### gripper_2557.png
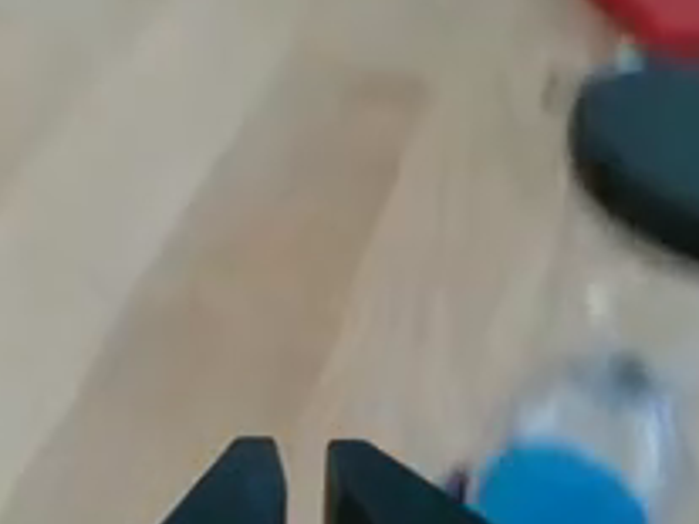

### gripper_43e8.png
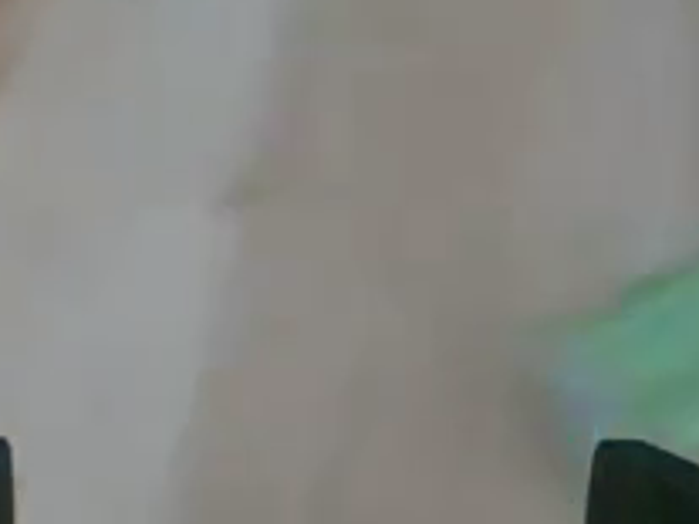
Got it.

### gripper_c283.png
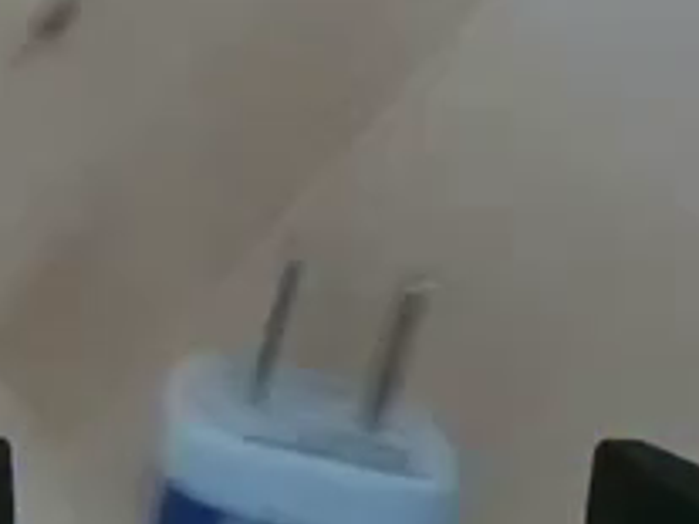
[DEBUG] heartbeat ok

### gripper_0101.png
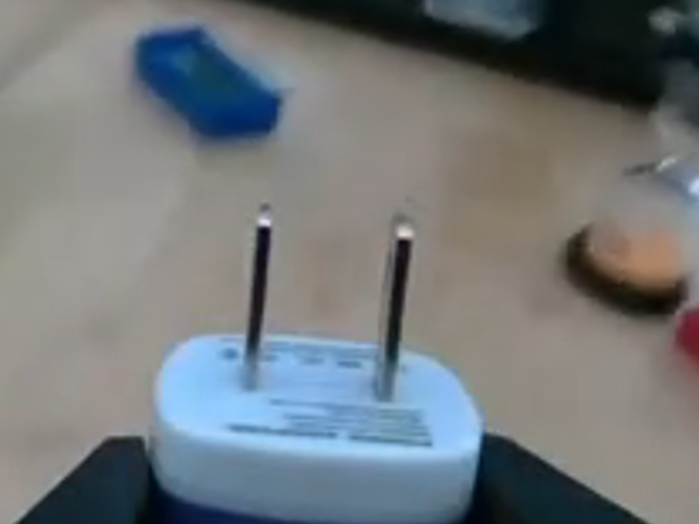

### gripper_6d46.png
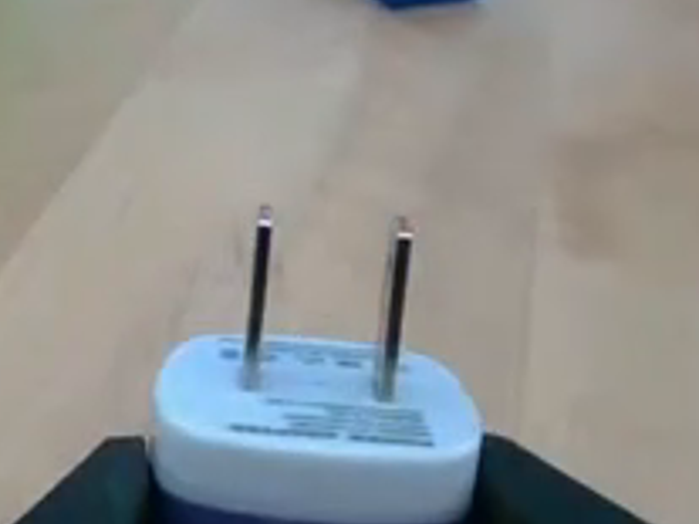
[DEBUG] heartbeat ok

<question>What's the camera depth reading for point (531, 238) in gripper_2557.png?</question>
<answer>around 30.1 centimetres</answer>
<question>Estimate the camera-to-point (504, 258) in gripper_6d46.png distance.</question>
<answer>around 22.7 centimetres</answer>
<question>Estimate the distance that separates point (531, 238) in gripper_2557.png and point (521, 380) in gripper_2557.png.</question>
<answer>around 5.5 centimetres</answer>
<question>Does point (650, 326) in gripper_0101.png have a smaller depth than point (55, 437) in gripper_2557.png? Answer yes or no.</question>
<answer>no</answer>
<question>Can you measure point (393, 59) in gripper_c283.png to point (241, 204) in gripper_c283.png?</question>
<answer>around 2.2 centimetres</answer>
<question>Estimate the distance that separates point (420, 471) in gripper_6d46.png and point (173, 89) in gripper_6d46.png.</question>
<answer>around 17.4 centimetres</answer>
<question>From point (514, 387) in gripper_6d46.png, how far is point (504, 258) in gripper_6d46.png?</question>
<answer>around 3.8 centimetres</answer>
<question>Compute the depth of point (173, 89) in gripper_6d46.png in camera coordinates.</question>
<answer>around 24.9 centimetres</answer>
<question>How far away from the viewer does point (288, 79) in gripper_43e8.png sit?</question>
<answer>around 20.1 centimetres</answer>
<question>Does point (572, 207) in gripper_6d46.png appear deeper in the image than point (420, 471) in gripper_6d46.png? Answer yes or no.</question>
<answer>yes</answer>
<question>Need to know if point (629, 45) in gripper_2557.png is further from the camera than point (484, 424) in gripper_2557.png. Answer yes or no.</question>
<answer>yes</answer>
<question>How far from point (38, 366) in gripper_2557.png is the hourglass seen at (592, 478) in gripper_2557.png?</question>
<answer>around 11.9 centimetres</answer>
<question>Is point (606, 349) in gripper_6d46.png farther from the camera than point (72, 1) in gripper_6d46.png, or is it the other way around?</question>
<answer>point (72, 1) in gripper_6d46.png</answer>
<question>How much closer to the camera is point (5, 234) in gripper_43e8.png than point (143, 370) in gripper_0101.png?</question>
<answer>12.4 centimetres</answer>
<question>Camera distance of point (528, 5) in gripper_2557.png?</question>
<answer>around 40.7 centimetres</answer>
